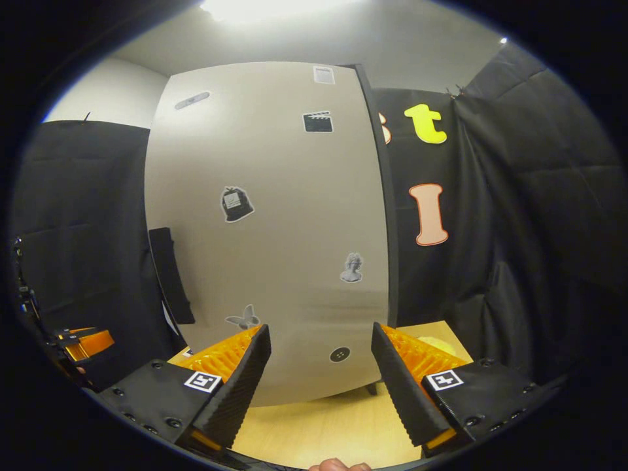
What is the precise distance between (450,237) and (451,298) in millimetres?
362

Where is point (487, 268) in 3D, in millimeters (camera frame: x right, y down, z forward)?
(844, 177, 746)

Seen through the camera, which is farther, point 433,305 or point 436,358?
point 433,305

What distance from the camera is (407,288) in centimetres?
87.9

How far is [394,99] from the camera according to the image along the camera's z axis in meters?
0.814

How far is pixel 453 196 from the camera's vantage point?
2.751 feet

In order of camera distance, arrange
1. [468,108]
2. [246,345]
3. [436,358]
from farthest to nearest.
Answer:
[468,108]
[246,345]
[436,358]

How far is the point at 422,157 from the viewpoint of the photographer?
2.719 feet

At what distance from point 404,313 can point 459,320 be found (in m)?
0.327

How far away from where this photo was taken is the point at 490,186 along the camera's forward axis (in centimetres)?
69.4

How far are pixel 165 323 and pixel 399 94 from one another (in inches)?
70.76

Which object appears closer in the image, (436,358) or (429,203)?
(436,358)

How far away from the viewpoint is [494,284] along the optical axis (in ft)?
2.256

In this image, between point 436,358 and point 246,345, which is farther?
point 246,345

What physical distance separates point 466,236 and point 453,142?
0.565 m

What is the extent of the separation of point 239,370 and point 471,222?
1.088 metres

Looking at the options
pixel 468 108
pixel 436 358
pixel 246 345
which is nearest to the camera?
pixel 436 358

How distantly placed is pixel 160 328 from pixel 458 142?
6.147 ft

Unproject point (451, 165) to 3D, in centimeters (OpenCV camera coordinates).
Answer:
(67.9, -40.6, 82.6)

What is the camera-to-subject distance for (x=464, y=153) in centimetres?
80.1

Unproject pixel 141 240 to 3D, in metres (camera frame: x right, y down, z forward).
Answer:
(-0.810, 0.019, 0.733)

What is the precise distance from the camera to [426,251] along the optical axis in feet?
2.833

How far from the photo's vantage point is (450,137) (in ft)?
2.665
